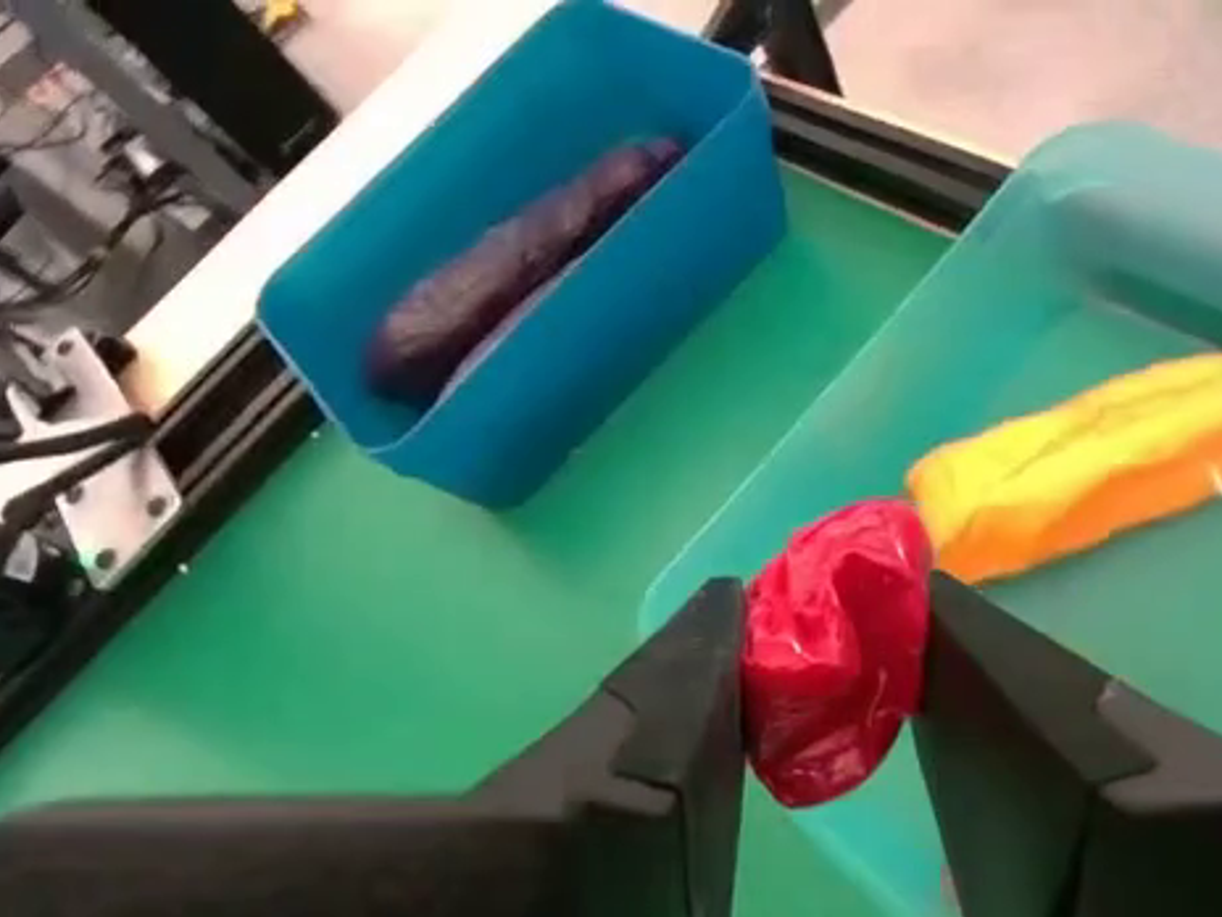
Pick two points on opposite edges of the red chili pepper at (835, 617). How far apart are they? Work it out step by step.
Physical size ≈ 3.4 cm
Edges: (829, 798), (839, 511)
Apparent size = √((839 − 829)² + (798 − 511)²) = 287 px
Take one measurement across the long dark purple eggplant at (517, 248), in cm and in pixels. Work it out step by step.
Physical size ≈ 14.5 cm
Edges: (373, 392), (626, 142)
Apparent size = √((626 − 373)² + (392 − 142)²) = 356 px
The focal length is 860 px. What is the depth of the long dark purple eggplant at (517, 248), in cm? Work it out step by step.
Depth = focal length × physical size ÷ apparent size = 860 × 14.5 ÷ 356 = 35.0 cm
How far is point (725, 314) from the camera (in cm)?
34.3
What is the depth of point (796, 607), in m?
0.098
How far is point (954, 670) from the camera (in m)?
0.081
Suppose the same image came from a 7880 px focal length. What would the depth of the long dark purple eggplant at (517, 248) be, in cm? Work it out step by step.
Depth = focal length × physical size ÷ apparent size = 7880 × 14.5 ÷ 356 = 321.0 cm
